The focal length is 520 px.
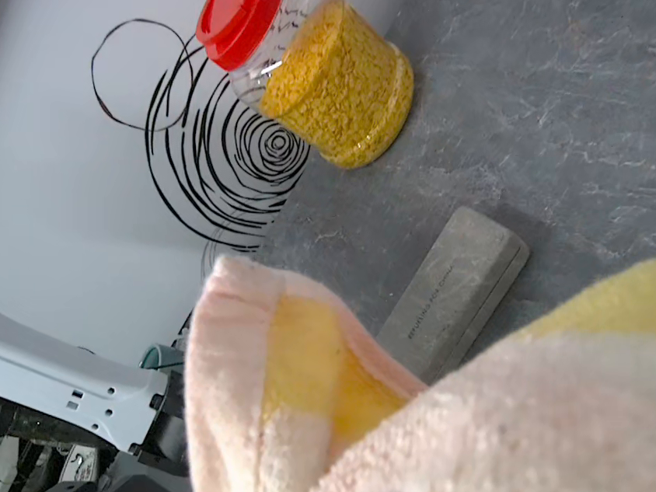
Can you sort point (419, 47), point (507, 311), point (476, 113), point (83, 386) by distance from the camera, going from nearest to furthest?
point (507, 311)
point (83, 386)
point (476, 113)
point (419, 47)

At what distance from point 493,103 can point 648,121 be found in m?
0.150

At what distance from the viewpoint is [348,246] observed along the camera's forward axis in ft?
1.952

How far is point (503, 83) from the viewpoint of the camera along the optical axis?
0.508 m

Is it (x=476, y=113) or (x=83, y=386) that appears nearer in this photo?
(x=83, y=386)

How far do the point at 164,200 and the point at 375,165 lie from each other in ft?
1.020

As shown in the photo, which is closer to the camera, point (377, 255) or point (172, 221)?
point (377, 255)

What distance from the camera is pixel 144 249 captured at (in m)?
0.760

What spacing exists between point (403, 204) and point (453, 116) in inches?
3.66

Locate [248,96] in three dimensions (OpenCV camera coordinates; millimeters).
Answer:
(-80, -138, 559)

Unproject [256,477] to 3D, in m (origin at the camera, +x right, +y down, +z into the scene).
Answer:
(-0.011, 0.034, 0.079)

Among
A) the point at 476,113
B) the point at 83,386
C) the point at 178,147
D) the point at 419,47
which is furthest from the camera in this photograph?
the point at 178,147

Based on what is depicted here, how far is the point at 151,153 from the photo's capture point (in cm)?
71.1

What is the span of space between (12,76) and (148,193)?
19.0 cm

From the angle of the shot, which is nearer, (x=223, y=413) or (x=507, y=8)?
(x=223, y=413)

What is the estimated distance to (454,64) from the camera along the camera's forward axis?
1.875 ft

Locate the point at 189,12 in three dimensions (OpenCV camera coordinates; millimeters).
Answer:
(-163, -251, 663)

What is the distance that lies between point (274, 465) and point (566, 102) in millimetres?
444

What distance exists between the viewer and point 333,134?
1.898 ft

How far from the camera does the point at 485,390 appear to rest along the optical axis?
6.1 centimetres

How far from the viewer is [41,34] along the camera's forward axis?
2.007 feet

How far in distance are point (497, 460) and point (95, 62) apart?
2.267 feet

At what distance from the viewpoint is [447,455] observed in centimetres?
5.6
